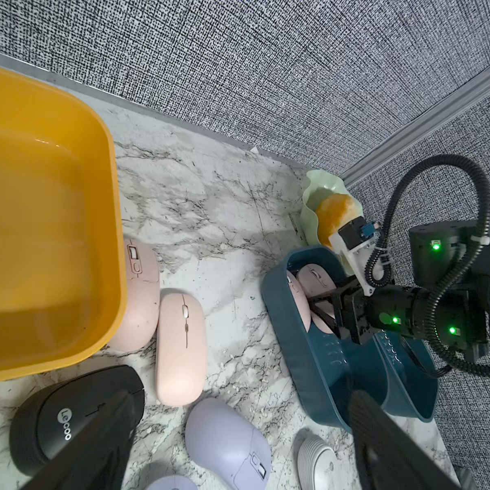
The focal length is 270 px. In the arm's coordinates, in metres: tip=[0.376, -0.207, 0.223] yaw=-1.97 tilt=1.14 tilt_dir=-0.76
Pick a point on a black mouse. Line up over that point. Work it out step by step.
Black mouse: at (57, 410)
Spot straight below the gripper: (90, 418)
Error right in the picture ≈ -0.030 m
Error up in the picture ≈ 0.004 m
Picture right, in the arm's axes = (cos(yaw), sin(yaw)) = (cos(-1.97), sin(-1.97)) = (-0.389, -0.921)
Picture up, in the arm's axes = (-sin(yaw), cos(yaw)) = (0.921, -0.389)
Move = error right * picture right + error up * picture up = -0.030 * (-0.389, -0.921) + 0.004 * (0.921, -0.389) = (0.015, 0.026) m
Goal = tip + move = (0.376, -0.207) + (0.015, 0.026) = (0.391, -0.181) m
Length of the move = sqrt(0.015^2 + 0.026^2) = 0.030 m
Already lined up (within 0.02 m)? 0.030 >= 0.02, so no
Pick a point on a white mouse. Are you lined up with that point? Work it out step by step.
White mouse: at (297, 290)
Spot straight below the gripper: (90, 418)
Error right in the picture ≈ 0.221 m
Error up in the picture ≈ 0.148 m
Picture right, in the arm's axes = (cos(yaw), sin(yaw)) = (cos(-1.97), sin(-1.97)) = (-0.389, -0.921)
Picture up, in the arm's axes = (-sin(yaw), cos(yaw)) = (0.921, -0.389)
Move = error right * picture right + error up * picture up = 0.221 * (-0.389, -0.921) + 0.148 * (0.921, -0.389) = (0.050, -0.261) m
Goal = tip + move = (0.376, -0.207) + (0.050, -0.261) = (0.426, -0.468) m
Length of the move = sqrt(0.050^2 + (-0.261)^2) = 0.266 m
Lined up (within 0.02 m)? 0.266 >= 0.02, so no
